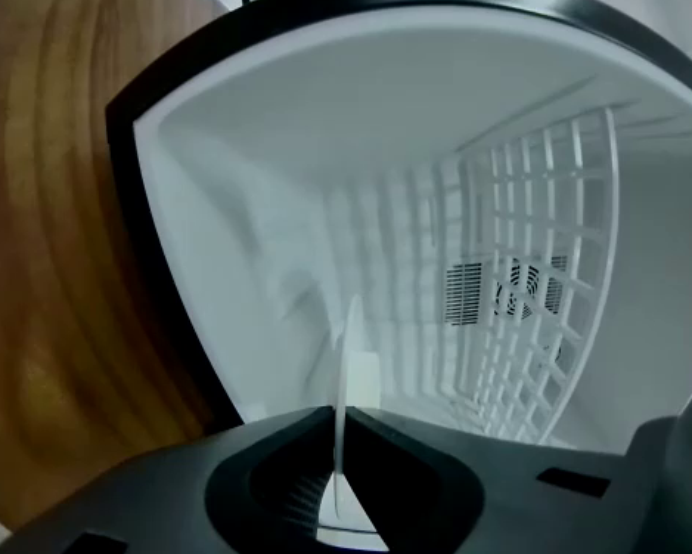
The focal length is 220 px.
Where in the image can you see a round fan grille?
(503,291)

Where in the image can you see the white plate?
(346, 368)

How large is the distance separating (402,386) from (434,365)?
0.068 meters

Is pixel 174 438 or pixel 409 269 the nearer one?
pixel 174 438

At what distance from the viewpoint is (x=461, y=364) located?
31.1cm

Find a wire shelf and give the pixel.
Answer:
[542, 266]

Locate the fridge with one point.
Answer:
(232,222)

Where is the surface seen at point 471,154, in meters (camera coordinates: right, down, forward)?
(0.139, -0.139, 0.220)

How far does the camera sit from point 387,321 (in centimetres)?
30.9

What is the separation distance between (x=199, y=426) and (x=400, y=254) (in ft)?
0.900

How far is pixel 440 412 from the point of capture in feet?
1.012

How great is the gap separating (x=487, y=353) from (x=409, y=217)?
20.8cm

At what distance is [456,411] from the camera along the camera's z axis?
30.4 centimetres

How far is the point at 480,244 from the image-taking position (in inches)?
9.84

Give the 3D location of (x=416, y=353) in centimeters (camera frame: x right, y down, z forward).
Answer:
(10.9, 11.6, 32.0)

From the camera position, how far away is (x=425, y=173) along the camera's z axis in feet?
0.796

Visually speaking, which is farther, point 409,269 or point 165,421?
point 409,269

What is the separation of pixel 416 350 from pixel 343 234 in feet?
0.664

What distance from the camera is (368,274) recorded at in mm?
290

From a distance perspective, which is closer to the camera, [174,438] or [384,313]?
[174,438]

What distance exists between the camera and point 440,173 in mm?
239
